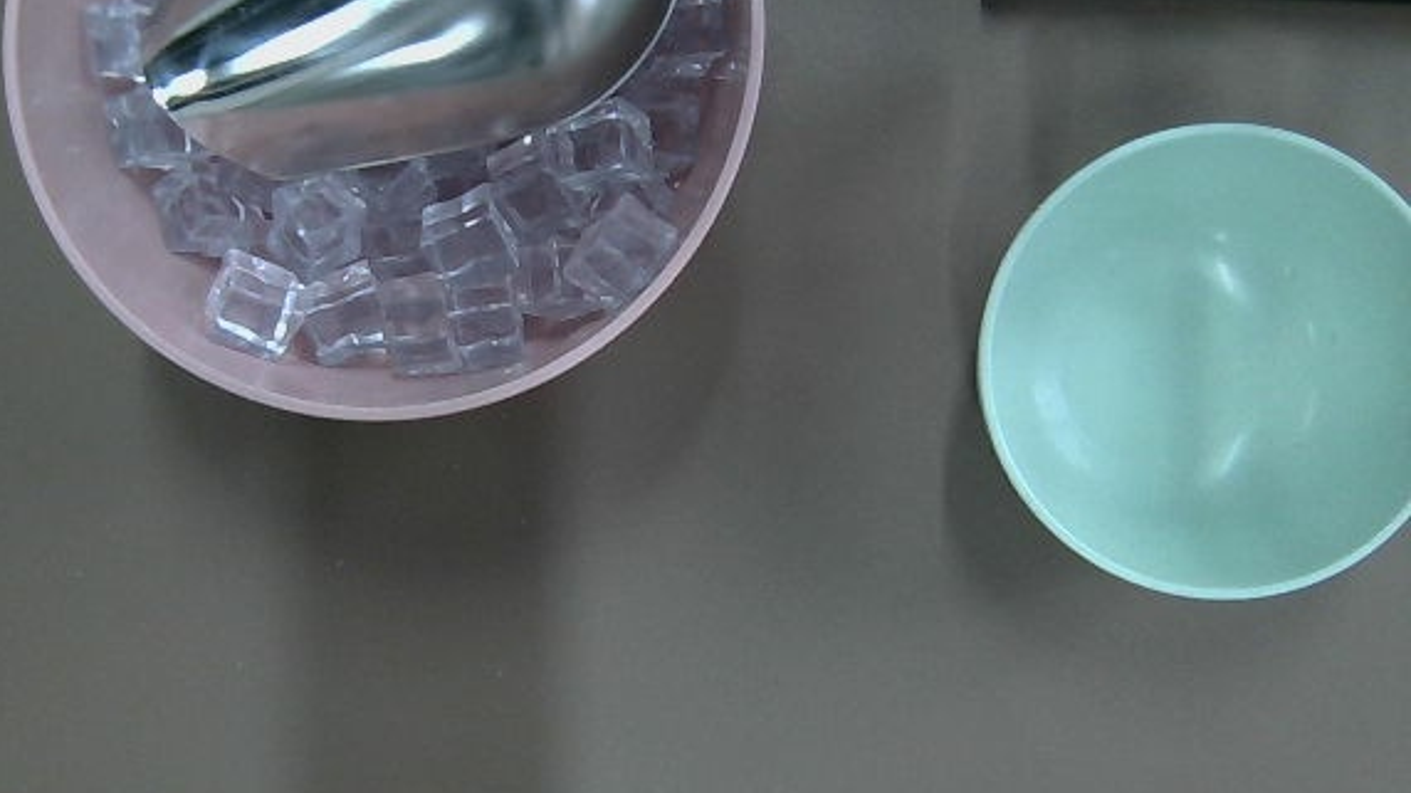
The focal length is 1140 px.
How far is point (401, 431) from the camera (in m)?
0.393
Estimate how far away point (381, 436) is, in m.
0.394
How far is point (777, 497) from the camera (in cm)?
38.7
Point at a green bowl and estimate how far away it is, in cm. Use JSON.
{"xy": [1194, 354], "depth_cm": 37.5}
